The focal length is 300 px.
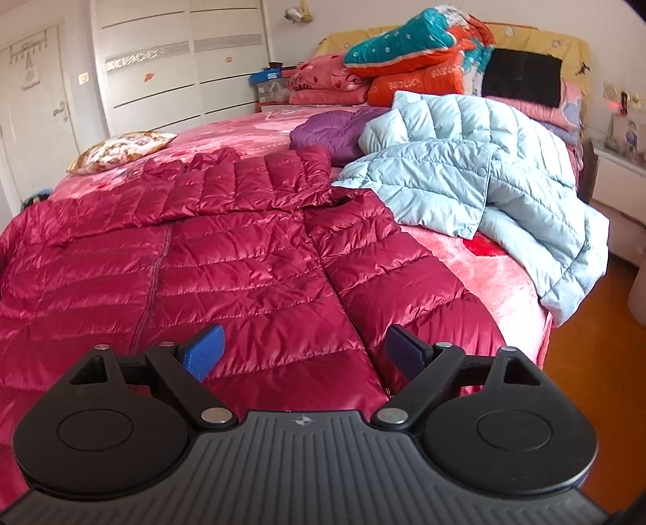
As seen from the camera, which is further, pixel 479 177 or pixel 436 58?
pixel 436 58

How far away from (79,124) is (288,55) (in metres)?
1.94

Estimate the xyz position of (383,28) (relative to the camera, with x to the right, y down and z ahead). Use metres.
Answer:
(0.411, -1.485, 1.446)

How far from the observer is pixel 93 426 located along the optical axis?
0.04 meters

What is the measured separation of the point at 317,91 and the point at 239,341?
1660 millimetres

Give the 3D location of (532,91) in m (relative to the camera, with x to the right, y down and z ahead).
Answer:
(0.835, -0.671, 0.804)

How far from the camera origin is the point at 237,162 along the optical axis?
410 millimetres

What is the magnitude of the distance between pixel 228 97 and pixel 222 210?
8.291ft

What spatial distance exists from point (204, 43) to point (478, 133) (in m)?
2.57

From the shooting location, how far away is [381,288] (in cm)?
20.3

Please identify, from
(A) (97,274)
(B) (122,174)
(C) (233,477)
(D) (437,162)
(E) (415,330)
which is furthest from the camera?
(B) (122,174)

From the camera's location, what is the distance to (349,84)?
1318mm

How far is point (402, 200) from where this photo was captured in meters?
0.32

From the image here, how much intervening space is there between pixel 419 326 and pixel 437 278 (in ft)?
0.15

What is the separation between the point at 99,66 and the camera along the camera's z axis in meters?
1.42

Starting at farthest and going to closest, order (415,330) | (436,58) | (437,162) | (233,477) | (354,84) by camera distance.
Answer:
(354,84)
(436,58)
(437,162)
(415,330)
(233,477)

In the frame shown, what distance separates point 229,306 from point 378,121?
36.2 centimetres

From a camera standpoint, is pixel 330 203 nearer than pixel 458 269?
No

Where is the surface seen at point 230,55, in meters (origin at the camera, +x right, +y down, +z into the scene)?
(-0.782, -1.827, 2.110)

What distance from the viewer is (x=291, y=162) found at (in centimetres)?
38.8

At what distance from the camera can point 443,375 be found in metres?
0.07

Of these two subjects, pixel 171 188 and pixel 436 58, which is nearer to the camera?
pixel 171 188

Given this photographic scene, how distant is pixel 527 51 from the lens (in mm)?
824
